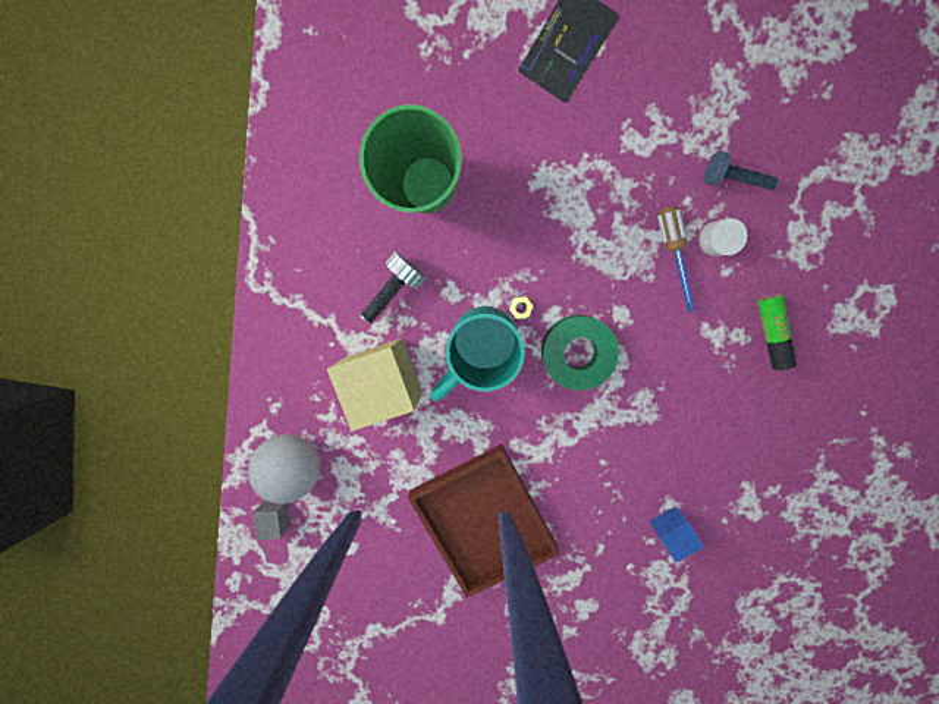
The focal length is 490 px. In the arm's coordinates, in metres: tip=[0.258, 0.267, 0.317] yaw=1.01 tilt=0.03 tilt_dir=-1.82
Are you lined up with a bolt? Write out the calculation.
Bolt: pixel (393, 285)
Going straight down, the gripper lands at: (471, 334)
Error right in the image ≈ -0.073 m
Error up in the image ≈ 0.048 m
Image right, in the arm's axes = (cos(yaw), sin(yaw)) = (cos(1.01), sin(1.01)) = (0.532, 0.847)
Image up, in the arm's axes = (-sin(yaw), cos(yaw)) = (-0.847, 0.532)
Move = error right * image right + error up * image up = -0.073 * (0.532, 0.847) + 0.048 * (-0.847, 0.532) = (-0.079, -0.036) m
Target = tip + move = (0.258, 0.267) + (-0.079, -0.036) = (0.179, 0.231) m
Distance to move = sqrt((-0.079)^2 + (-0.036)^2) = 0.087 m
Lined up (within 0.02 m)? 0.087 >= 0.02, so no
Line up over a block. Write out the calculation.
Block: pixel (376, 385)
Going straight down, the gripper lands at: (471, 334)
Error right in the image ≈ -0.083 m
Error up in the image ≈ -0.039 m
Image right, in the arm's axes = (cos(yaw), sin(yaw)) = (cos(1.01), sin(1.01)) = (0.532, 0.847)
Image up, in the arm's axes = (-sin(yaw), cos(yaw)) = (-0.847, 0.532)
Move = error right * image right + error up * image up = -0.083 * (0.532, 0.847) + (-0.039) * (-0.847, 0.532) = (-0.011, -0.091) m
Target = tip + move = (0.258, 0.267) + (-0.011, -0.091) = (0.247, 0.176) m
Distance to move = sqrt((-0.011)^2 + (-0.091)^2) = 0.092 m
Lined up to begin with (within 0.02 m)? 0.092 >= 0.02, so no
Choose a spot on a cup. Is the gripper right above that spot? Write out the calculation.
Cup: pixel (411, 159)
Going straight down, the gripper lands at: (471, 334)
Error right in the image ≈ -0.056 m
Error up in the image ≈ 0.162 m
Image right, in the arm's axes = (cos(yaw), sin(yaw)) = (cos(1.01), sin(1.01)) = (0.532, 0.847)
Image up, in the arm's axes = (-sin(yaw), cos(yaw)) = (-0.847, 0.532)
Move = error right * image right + error up * image up = -0.056 * (0.532, 0.847) + 0.162 * (-0.847, 0.532) = (-0.167, 0.039) m
Target = tip + move = (0.258, 0.267) + (-0.167, 0.039) = (0.091, 0.306) m
Distance to move = sqrt((-0.167)^2 + 0.039^2) = 0.171 m
Lined up (within 0.02 m)? 0.171 >= 0.02, so no
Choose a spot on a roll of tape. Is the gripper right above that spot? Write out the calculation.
Roll of tape: pixel (599, 358)
Going straight down, the gripper lands at: (471, 334)
Error right in the image ≈ 0.122 m
Error up in the image ≈ -0.020 m
Image right, in the arm's axes = (cos(yaw), sin(yaw)) = (cos(1.01), sin(1.01)) = (0.532, 0.847)
Image up, in the arm's axes = (-sin(yaw), cos(yaw)) = (-0.847, 0.532)
Move = error right * image right + error up * image up = 0.122 * (0.532, 0.847) + (-0.020) * (-0.847, 0.532) = (0.082, 0.093) m
Target = tip + move = (0.258, 0.267) + (0.082, 0.093) = (0.340, 0.360) m
Distance to move = sqrt(0.082^2 + 0.093^2) = 0.124 m
Lined up (within 0.02 m)? 0.124 >= 0.02, so no
